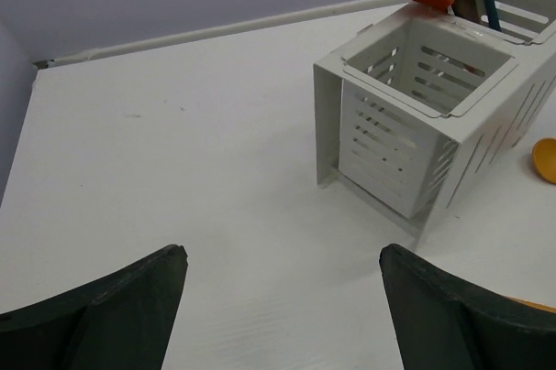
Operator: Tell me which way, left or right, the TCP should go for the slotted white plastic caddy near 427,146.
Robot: right
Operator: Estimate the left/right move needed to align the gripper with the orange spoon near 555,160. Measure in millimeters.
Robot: 244 right
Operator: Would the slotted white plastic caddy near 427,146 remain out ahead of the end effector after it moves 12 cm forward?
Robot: no
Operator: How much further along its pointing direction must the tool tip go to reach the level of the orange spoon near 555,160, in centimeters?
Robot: 15.8
